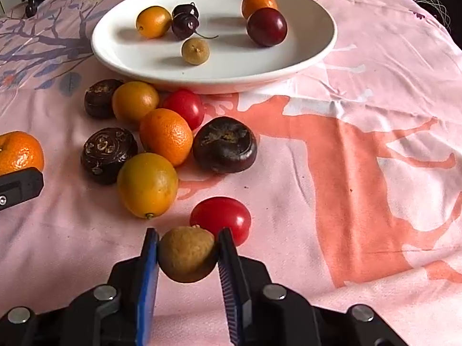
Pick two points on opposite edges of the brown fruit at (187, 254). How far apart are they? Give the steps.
Real size ≈ 2.2 cm
Edges: (187, 226), (187, 283)
Size in pixels = 283 − 226 = 57 px
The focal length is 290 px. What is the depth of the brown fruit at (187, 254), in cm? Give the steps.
Depth = focal length × real size / size in pixels = 290 × 2.2 / 57 = 11.2 cm
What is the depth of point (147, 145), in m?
0.18
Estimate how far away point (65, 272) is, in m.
0.16
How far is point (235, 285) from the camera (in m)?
0.08
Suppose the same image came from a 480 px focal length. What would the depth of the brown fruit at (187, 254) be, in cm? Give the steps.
Depth = focal length × real size / size in pixels = 480 × 2.2 / 57 = 18.5 cm
